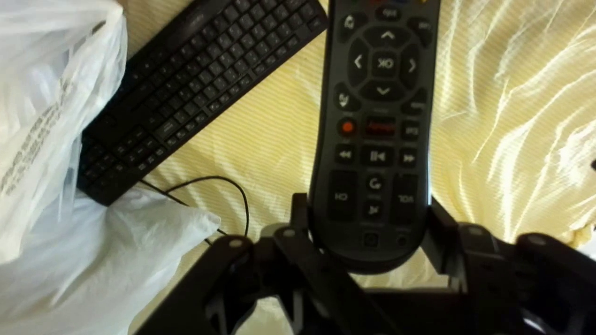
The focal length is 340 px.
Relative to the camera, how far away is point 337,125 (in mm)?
142

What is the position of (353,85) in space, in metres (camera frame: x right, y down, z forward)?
(0.022, -0.034, 0.140)

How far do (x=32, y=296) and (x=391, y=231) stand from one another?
50.6cm

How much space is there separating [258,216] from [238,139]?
0.18 metres

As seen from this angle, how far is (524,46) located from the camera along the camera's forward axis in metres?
0.55

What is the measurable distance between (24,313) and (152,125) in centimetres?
29.2

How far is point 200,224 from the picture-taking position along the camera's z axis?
564 mm

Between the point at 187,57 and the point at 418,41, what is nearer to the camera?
the point at 418,41

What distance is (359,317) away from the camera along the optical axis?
0.07 meters

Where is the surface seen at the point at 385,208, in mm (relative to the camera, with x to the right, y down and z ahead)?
(36, 17, 140)

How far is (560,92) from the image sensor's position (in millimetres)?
614

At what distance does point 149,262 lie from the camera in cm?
51.4

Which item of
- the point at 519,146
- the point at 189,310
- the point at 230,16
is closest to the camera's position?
the point at 189,310

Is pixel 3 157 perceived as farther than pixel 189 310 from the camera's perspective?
Yes

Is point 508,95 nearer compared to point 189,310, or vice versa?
point 189,310

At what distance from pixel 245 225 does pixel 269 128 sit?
0.22 meters

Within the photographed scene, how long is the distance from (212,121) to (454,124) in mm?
419

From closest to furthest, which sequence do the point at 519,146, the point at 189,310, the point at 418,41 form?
the point at 189,310, the point at 418,41, the point at 519,146

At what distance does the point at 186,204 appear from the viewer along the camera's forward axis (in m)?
0.62

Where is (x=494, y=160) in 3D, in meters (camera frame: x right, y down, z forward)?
(0.388, -0.014, 0.677)

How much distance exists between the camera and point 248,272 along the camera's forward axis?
0.11 metres

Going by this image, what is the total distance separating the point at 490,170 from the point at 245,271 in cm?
71.0

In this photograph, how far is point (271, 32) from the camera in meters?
0.46
